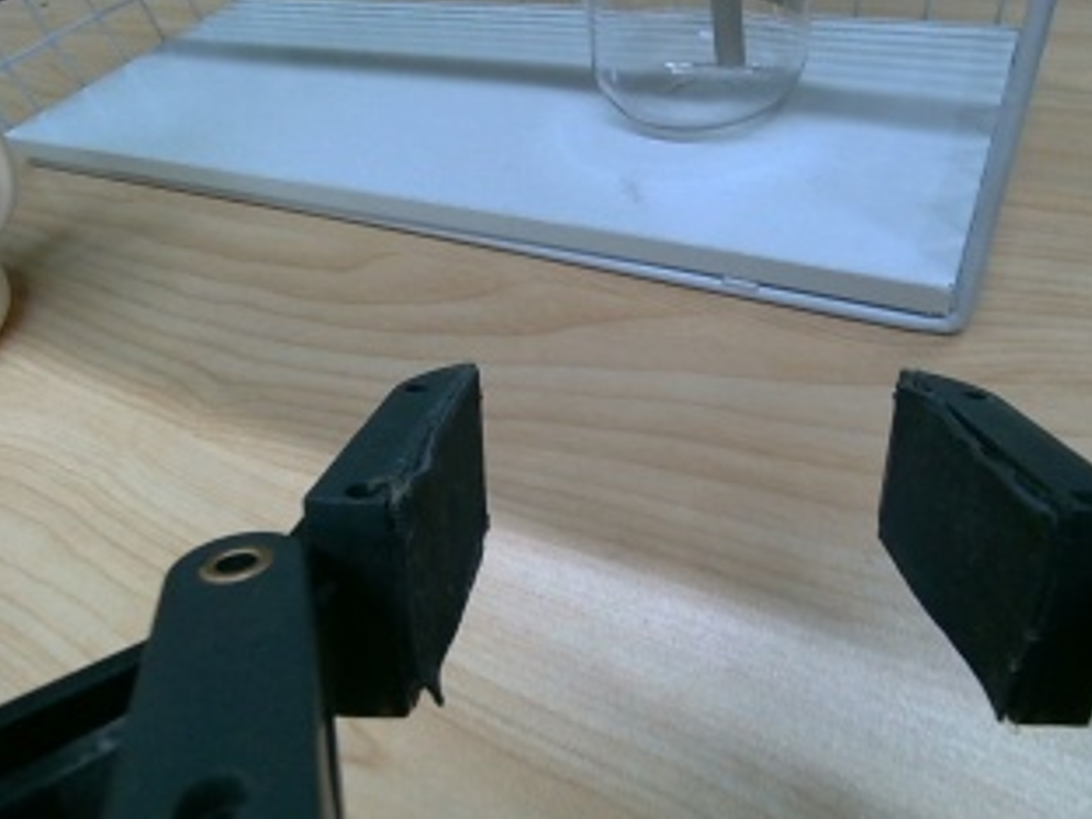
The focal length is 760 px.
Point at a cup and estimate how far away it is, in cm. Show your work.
Location: (698, 40)
Endpoints: (593, 56), (803, 56)
Apparent size = 803 - 593 = 210 px
Real size ≈ 6.5 cm
Depth = focal length × real size / apparent size = 760 × 6.5 / 210 = 23.5 cm
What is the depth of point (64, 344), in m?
0.247
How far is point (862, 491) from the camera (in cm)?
16.9
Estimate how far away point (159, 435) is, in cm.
21.1
